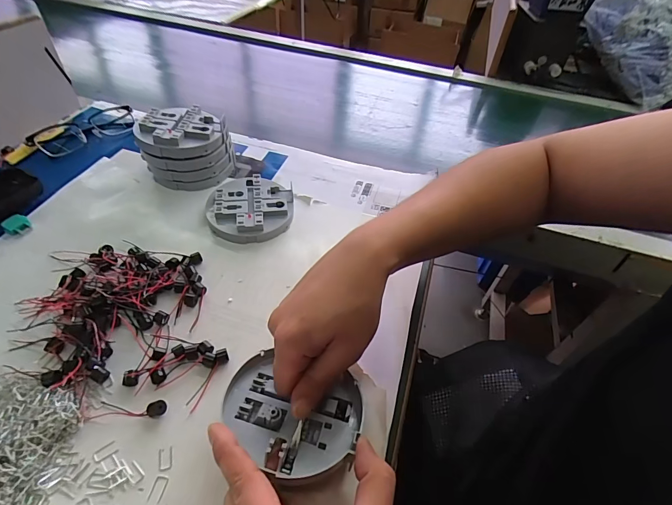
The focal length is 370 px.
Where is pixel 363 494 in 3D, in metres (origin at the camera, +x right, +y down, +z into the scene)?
(0.017, 0.147, 0.223)

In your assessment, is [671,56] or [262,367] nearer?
[262,367]

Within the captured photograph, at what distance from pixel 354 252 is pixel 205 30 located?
0.912 metres

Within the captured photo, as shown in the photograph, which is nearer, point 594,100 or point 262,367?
point 262,367

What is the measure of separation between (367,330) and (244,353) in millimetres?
127

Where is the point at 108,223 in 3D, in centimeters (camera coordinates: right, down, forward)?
(-26.6, -3.4, 42.8)

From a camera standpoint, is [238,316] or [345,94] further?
[345,94]

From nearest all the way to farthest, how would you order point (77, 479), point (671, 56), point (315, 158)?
1. point (77, 479)
2. point (315, 158)
3. point (671, 56)

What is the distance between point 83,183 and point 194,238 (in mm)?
181

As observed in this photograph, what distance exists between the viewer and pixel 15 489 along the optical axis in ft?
0.797

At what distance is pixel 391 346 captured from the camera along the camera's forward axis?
339 millimetres

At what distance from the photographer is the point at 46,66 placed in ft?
1.732

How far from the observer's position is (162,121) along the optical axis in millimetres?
450

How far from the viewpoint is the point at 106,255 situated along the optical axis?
1.227 feet

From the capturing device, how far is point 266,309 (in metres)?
0.359

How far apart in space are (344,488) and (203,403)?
128 millimetres

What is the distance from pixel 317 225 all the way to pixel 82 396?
10.94 inches

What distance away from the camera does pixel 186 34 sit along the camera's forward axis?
0.923 m

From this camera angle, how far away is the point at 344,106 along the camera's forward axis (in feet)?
2.210

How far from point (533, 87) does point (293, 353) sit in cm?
81.5

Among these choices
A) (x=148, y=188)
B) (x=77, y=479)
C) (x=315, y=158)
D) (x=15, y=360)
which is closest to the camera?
(x=77, y=479)

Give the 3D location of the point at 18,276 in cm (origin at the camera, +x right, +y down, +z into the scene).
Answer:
(-31.7, 2.4, 36.6)

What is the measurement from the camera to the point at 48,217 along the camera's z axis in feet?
1.368
